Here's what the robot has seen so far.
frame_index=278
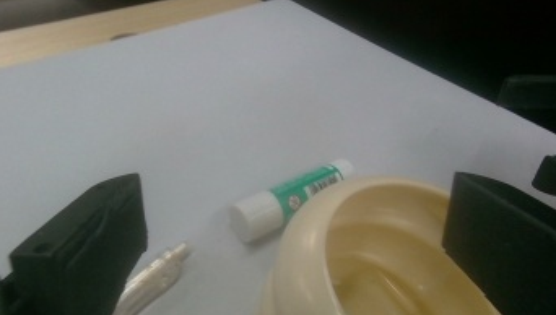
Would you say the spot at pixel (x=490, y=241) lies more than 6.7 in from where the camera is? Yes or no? no
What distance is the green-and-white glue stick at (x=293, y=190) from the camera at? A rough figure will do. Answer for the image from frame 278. 9 in
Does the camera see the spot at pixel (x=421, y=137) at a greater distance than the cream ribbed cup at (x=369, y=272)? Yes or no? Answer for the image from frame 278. yes
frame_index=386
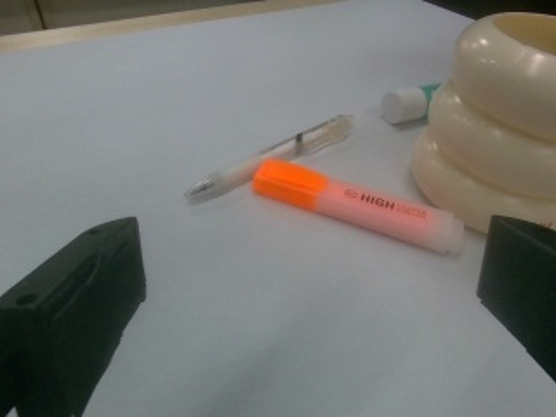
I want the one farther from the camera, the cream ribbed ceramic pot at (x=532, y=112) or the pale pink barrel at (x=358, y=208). the pale pink barrel
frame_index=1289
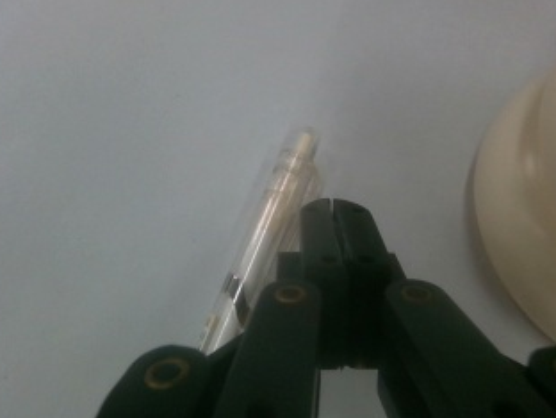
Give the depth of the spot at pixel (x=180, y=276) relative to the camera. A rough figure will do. 5 in
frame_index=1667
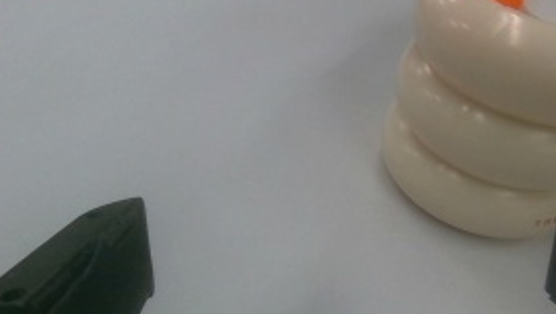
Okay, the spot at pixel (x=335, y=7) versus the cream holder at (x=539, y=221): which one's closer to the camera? the cream holder at (x=539, y=221)
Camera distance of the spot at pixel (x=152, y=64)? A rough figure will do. 11 in
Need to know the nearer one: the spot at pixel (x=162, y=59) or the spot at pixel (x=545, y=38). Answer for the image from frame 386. the spot at pixel (x=545, y=38)
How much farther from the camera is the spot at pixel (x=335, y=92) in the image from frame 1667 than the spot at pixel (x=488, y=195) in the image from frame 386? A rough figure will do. 3 in
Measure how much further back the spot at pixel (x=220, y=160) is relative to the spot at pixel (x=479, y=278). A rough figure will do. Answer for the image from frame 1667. 2 in
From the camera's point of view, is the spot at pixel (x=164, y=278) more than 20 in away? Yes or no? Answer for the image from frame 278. no
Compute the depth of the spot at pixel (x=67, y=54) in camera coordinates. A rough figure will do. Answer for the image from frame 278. 13 in
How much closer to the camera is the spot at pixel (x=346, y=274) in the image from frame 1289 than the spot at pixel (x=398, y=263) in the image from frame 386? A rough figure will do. 5 in
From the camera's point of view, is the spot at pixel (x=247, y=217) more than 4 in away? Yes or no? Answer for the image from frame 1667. yes
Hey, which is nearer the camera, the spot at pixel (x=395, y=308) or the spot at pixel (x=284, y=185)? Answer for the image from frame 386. the spot at pixel (x=395, y=308)
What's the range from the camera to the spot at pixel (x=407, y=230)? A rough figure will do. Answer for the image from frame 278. 6 in
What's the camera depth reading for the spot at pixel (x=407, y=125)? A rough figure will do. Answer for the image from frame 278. 14 in
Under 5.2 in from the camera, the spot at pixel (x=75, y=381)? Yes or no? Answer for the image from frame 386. yes
